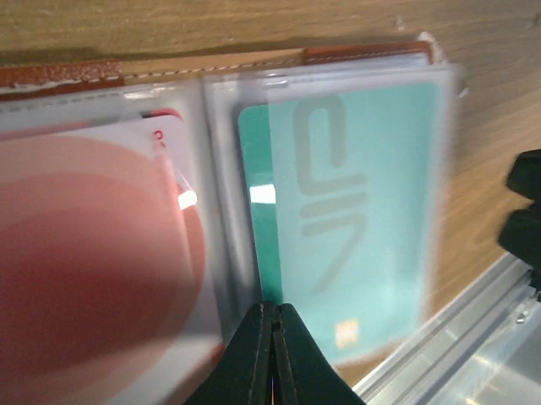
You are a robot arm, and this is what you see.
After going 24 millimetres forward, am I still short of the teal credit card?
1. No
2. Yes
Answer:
1.
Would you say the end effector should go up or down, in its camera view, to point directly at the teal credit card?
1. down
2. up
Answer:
2.
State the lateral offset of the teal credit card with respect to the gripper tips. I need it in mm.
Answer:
18 millimetres to the right
